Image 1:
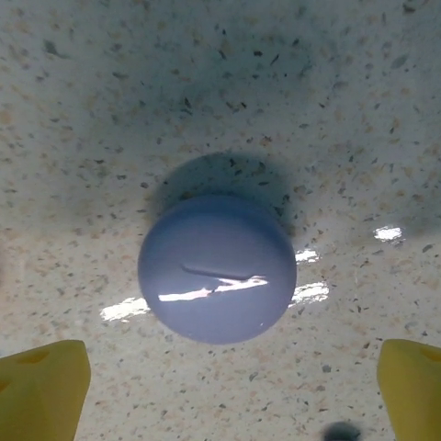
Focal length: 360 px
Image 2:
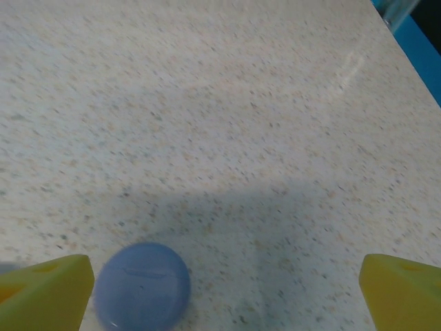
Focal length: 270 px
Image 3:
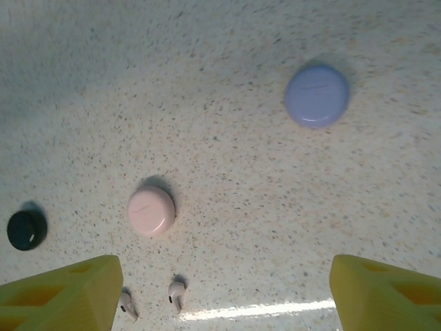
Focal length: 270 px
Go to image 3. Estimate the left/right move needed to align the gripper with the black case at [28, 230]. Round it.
left by 23 cm

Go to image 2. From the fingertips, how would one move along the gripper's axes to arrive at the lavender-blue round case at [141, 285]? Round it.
left by 4 cm, down by 4 cm, forward by 3 cm

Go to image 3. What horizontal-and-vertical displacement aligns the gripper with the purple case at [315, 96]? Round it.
right by 7 cm, up by 3 cm

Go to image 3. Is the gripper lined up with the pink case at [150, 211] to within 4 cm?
no

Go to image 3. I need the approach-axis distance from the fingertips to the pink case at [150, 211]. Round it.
14 cm

